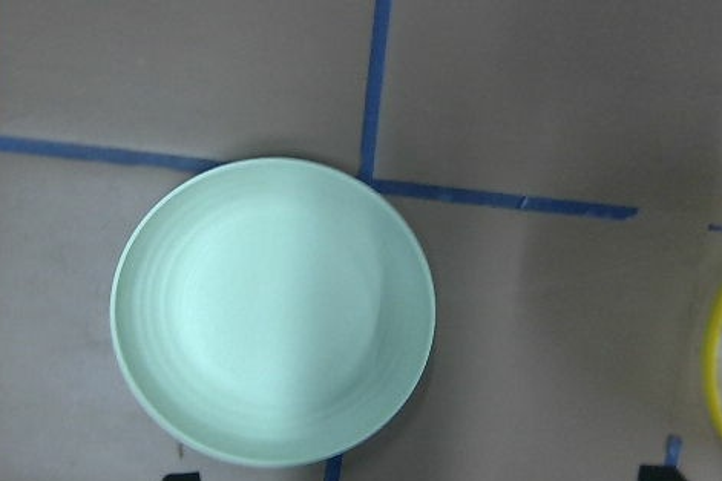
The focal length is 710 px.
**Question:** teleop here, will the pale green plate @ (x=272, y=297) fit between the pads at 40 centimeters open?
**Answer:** yes

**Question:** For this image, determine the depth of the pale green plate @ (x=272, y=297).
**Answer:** Roughly 477 millimeters from the viewpoint.

